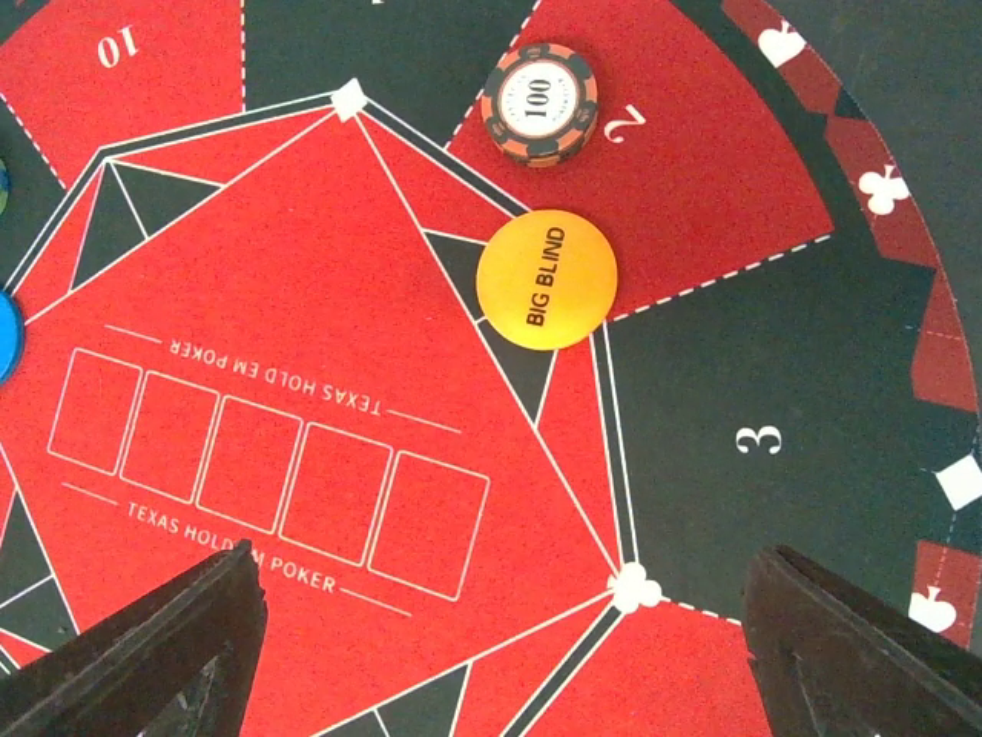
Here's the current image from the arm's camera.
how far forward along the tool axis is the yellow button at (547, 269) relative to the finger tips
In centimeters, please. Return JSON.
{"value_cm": 13.0}
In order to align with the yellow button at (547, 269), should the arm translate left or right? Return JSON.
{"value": "right"}
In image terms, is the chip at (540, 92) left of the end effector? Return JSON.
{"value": false}
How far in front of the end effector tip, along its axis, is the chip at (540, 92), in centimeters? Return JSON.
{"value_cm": 15.4}
